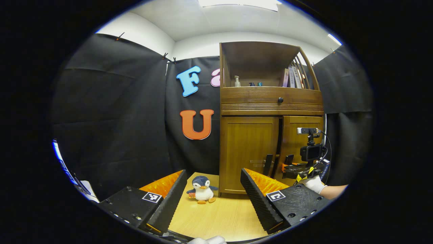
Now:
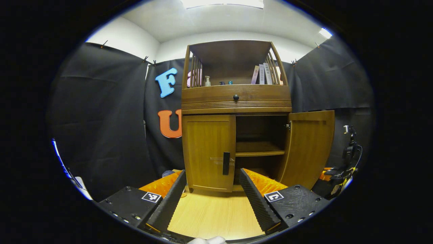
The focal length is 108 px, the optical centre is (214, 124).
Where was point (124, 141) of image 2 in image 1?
[143, 143]
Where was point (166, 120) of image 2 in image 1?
[189, 120]
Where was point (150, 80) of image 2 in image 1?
[170, 78]
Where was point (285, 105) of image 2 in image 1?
[319, 109]
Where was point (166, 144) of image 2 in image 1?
[189, 146]
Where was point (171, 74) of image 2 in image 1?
[194, 72]
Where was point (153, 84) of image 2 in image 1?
[174, 82]
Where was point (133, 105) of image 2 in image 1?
[152, 103]
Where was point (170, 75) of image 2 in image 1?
[193, 73]
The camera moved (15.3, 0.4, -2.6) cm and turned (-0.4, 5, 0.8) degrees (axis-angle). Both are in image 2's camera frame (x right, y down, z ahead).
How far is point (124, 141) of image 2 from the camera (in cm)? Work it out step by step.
Match in image 1: (143, 143)
Lens distortion: too large to triangulate
Depth by eye ~ 67.2 cm
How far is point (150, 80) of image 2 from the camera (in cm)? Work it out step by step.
Match in image 1: (170, 78)
Lens distortion: too large to triangulate
Depth by eye ~ 92.5 cm
